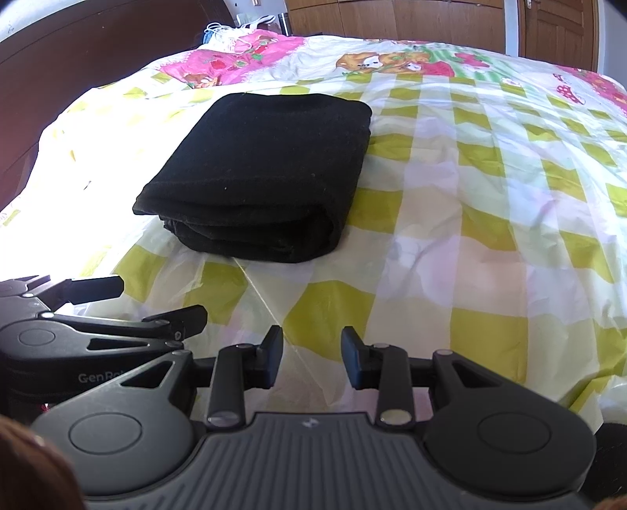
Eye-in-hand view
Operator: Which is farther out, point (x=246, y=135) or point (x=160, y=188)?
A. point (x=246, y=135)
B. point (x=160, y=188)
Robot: A.
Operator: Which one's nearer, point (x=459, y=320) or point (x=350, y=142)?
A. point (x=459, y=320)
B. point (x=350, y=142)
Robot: A.
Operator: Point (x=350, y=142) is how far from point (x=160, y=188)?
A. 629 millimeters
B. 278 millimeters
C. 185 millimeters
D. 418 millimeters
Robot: C.
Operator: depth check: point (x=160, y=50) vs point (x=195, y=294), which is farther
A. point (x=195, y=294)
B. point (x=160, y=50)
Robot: B.
